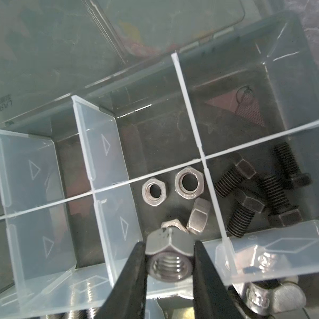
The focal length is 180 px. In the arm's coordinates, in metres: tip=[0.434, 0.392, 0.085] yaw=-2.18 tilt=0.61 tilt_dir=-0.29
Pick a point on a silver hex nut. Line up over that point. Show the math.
Silver hex nut: pixel (171, 262)
Going straight down, the gripper lands at: (167, 254)
Gap right in the image: about 0.003 m
Gap up in the image: about 0.001 m
Image right, in the arm's axes = (cos(yaw), sin(yaw)) = (cos(-2.18), sin(-2.18)) = (-0.572, -0.820)
Image up, in the arm's axes = (-sin(yaw), cos(yaw)) = (0.820, -0.572)
Move = gap right * image right + gap up * image up = 0.003 * (-0.572, -0.820) + 0.001 * (0.820, -0.572) = (-0.001, -0.003) m
Target = tip + move = (0.434, 0.392) + (-0.001, -0.003) = (0.433, 0.389) m
Distance to move = sqrt((-0.001)^2 + (-0.003)^2) = 0.003 m
Lined up to begin with (within 0.02 m)? 0.003 < 0.02, so yes
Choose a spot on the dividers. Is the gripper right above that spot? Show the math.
Dividers: pixel (101, 143)
Going straight down, the gripper lands at: (167, 254)
Gap right in the image: about -0.059 m
Gap up in the image: about 0.061 m
Image right, in the arm's axes = (cos(yaw), sin(yaw)) = (cos(-2.18), sin(-2.18)) = (-0.572, -0.820)
Image up, in the arm's axes = (-sin(yaw), cos(yaw)) = (0.820, -0.572)
Move = gap right * image right + gap up * image up = -0.059 * (-0.572, -0.820) + 0.061 * (0.820, -0.572) = (0.084, 0.013) m
Target = tip + move = (0.434, 0.392) + (0.084, 0.013) = (0.518, 0.405) m
Distance to move = sqrt(0.084^2 + 0.013^2) = 0.085 m
Lined up (within 0.02 m)? 0.085 >= 0.02, so no
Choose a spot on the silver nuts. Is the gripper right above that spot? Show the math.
Silver nuts: pixel (153, 193)
Going straight down, the gripper lands at: (167, 254)
Gap right in the image: about -0.026 m
Gap up in the image: about 0.023 m
Image right, in the arm's axes = (cos(yaw), sin(yaw)) = (cos(-2.18), sin(-2.18)) = (-0.572, -0.820)
Image up, in the arm's axes = (-sin(yaw), cos(yaw)) = (0.820, -0.572)
Move = gap right * image right + gap up * image up = -0.026 * (-0.572, -0.820) + 0.023 * (0.820, -0.572) = (0.034, 0.008) m
Target = tip + move = (0.434, 0.392) + (0.034, 0.008) = (0.468, 0.400) m
Distance to move = sqrt(0.034^2 + 0.008^2) = 0.035 m
Lined up (within 0.02 m)? 0.035 >= 0.02, so no
